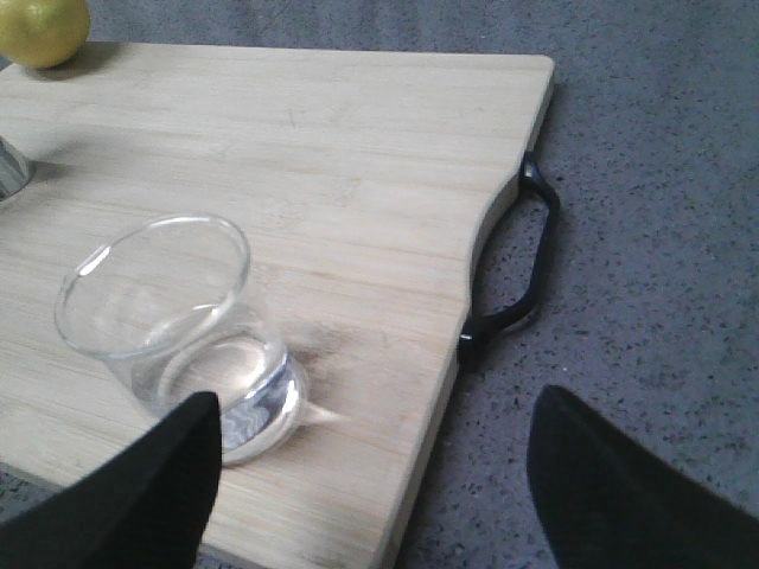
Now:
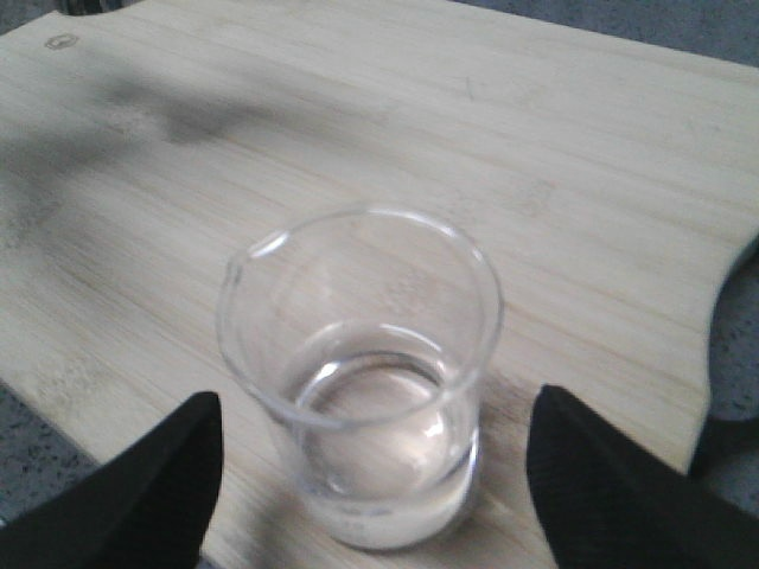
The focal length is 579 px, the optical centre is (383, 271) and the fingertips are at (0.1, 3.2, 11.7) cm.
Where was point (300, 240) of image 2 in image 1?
[118, 256]
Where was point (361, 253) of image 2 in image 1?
[173, 257]
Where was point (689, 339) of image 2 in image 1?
[455, 266]
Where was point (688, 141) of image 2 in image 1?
[458, 123]
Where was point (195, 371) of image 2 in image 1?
[83, 384]
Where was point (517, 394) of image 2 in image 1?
[334, 334]
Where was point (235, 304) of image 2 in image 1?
[71, 309]
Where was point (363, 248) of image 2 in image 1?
[168, 254]
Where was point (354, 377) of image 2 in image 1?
[203, 351]
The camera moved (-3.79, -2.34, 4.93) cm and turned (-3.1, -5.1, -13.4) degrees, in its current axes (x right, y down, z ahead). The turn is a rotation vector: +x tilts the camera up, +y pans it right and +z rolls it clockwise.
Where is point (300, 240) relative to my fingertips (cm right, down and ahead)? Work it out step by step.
In image 1: (118, 256)
Lens distortion: small
Without the rotation = (118, 256) rotated by (3.1, 5.1, 13.4) degrees = (190, 172)
Parallax in x = 190 - 300 = -110 px
Pixels from centre = 190 - 383 = -193 px
Depth = (focal length * move right - pixels from centre * move ahead) / parallax = (579 * (-3.79) - (-193) * 4.93) / (-110) = (-2194.41 - (-951.49)) / (-110) = -1242.92 / (-110) = 11.3 cm
Right of the camera = (x - centre x) * depth / focal length = (300 - 383) * 11.3 / 579 = -1.6 cm
Down from the camera = (y - centre y) * depth / focal length = (240 - 271) * 11.3 / 579 = -0.6 cm
Offset = (right, down, depth) - fingertips = (-1.6, -0.6, 11.3) - (0.1, 3.2, 11.7) = (-1.7, -3.8, -0.4) cm
Would closing now pinch that exact spot? no
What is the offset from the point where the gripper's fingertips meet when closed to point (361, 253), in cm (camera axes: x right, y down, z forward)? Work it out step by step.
In image 1: (173, 257)
Lens distortion: small
Without the rotation = (173, 257) rotated by (3.1, 5.1, 13.4) degrees = (241, 185)
Parallax in x = 241 - 361 = -120 px
Pixels from centre = 241 - 383 = -142 px
Depth = (focal length * move right - pixels from centre * move ahead) / parallax = (579 * (-3.79) - (-142) * 4.93) / (-120) = (-2194.41 - (-700.06)) / (-120) = -1494.35 / (-120) = 12.5 cm
Right of the camera = (x - centre x) * depth / focal length = (361 - 383) * 12.5 / 579 = -0.5 cm
Down from the camera = (y - centre y) * depth / focal length = (253 - 271) * 12.5 / 579 = -0.4 cm
Offset = (right, down, depth) - fingertips = (-0.5, -0.4, 12.5) - (0.1, 3.2, 11.7) = (-0.6, -3.6, 0.8) cm
Would closing now pinch that exact spot? no
